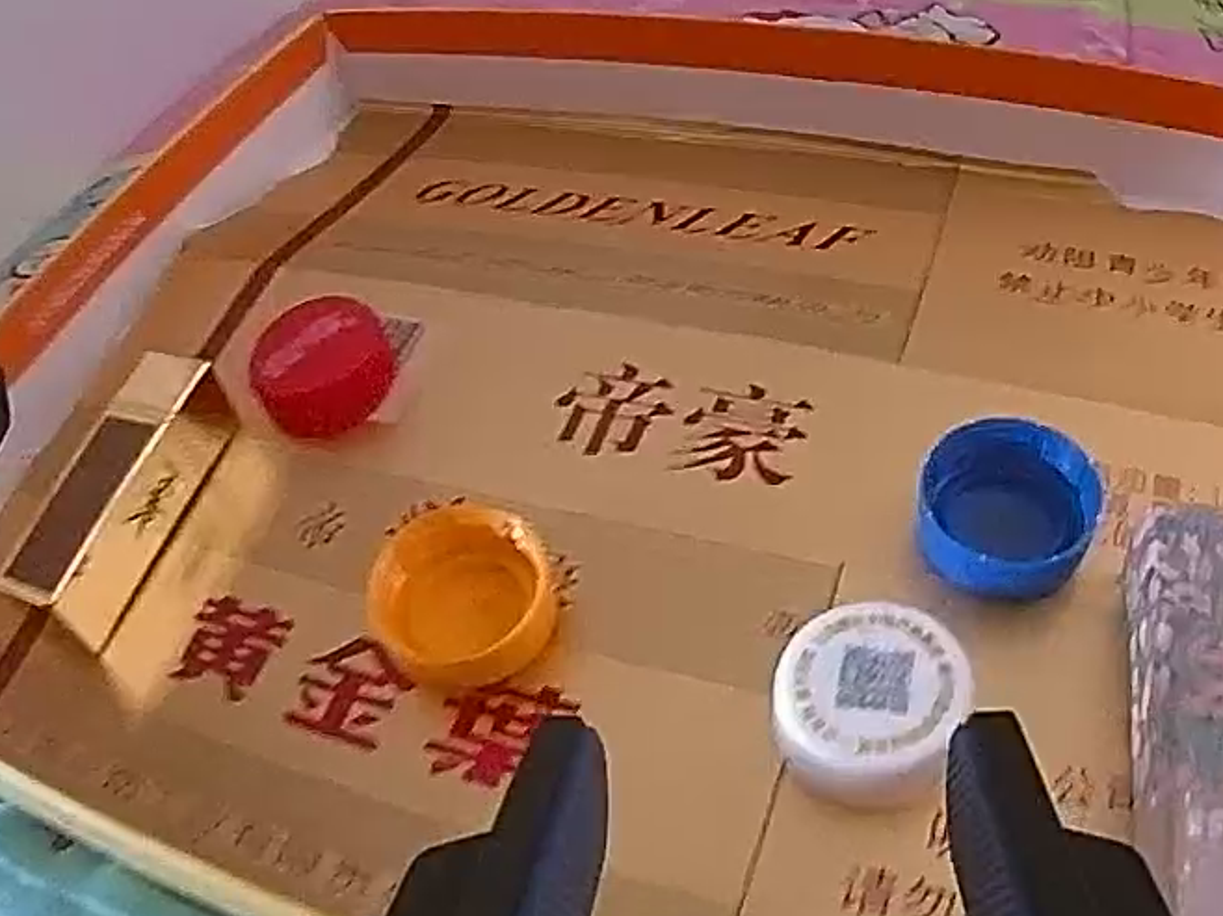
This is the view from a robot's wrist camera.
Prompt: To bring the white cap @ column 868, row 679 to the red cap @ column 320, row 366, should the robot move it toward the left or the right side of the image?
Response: left

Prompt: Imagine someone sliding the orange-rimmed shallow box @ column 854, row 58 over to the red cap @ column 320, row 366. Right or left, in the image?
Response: left

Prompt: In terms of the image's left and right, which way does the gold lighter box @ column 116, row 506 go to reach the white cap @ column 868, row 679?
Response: right

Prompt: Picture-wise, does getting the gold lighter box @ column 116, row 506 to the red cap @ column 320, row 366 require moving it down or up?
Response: up

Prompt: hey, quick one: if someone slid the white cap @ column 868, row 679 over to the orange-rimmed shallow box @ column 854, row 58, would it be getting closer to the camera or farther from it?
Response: farther

